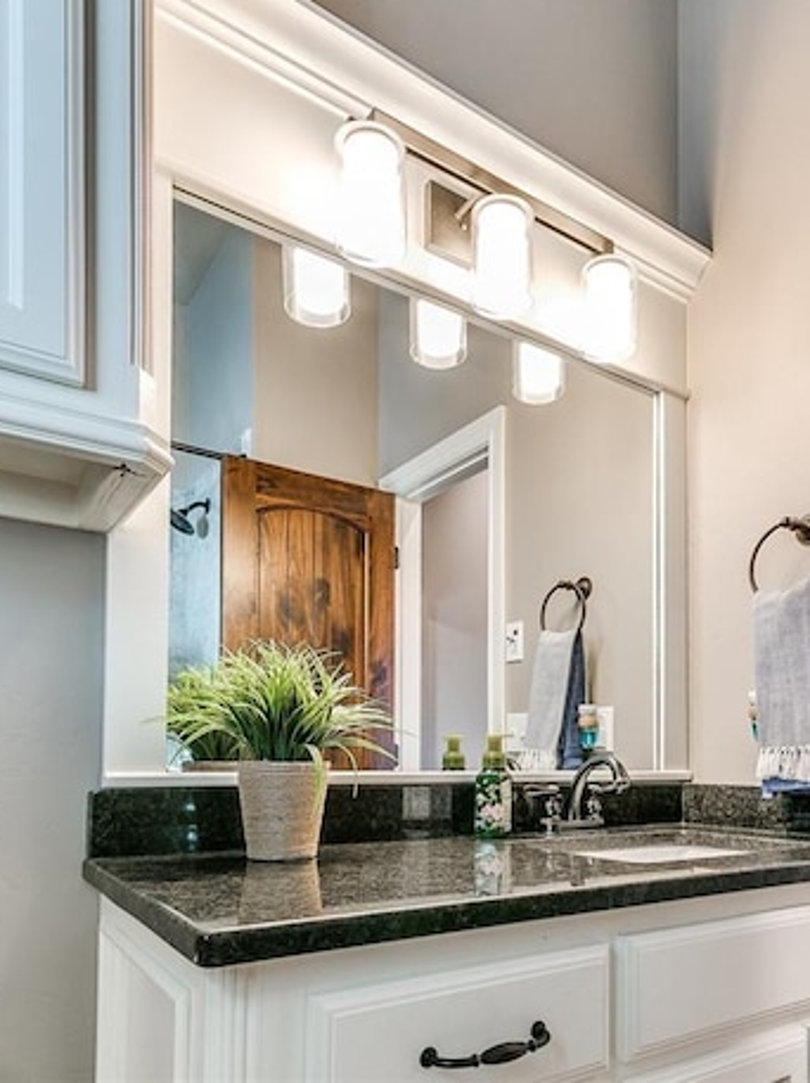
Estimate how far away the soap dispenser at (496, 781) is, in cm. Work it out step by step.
Edge pixels: (493, 734), (493, 838)
True size: about 17.7 cm
Size in the image = 838 - 734 = 104 px
Focal length: about 1040 px
Depth = focal length * true size / size in the image = 1040 * 17.7 / 104 = 177.0 cm
